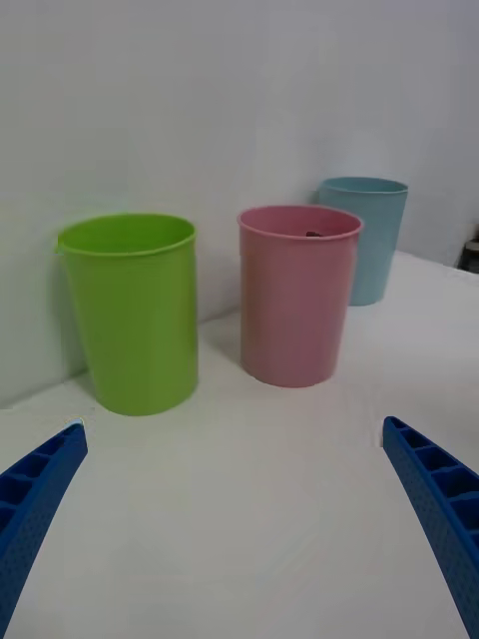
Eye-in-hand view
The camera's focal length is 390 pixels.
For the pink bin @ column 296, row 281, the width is 14.5cm.
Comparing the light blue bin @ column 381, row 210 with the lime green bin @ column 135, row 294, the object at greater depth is the light blue bin.
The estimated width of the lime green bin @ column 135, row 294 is 14.4cm.
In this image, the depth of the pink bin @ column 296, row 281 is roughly 48.3cm.
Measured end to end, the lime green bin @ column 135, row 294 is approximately 27.2cm.
